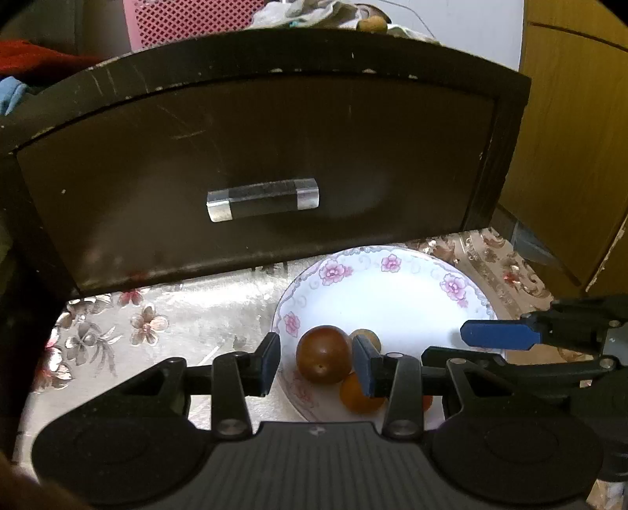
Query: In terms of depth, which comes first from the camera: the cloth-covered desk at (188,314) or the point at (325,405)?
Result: point at (325,405)
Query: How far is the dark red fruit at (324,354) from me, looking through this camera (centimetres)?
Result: 18
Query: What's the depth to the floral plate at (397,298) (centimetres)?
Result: 26
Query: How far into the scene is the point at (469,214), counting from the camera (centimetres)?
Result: 30
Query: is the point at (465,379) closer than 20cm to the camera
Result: yep
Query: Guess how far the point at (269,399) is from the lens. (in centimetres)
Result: 20
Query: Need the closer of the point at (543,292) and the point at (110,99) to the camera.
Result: point at (110,99)
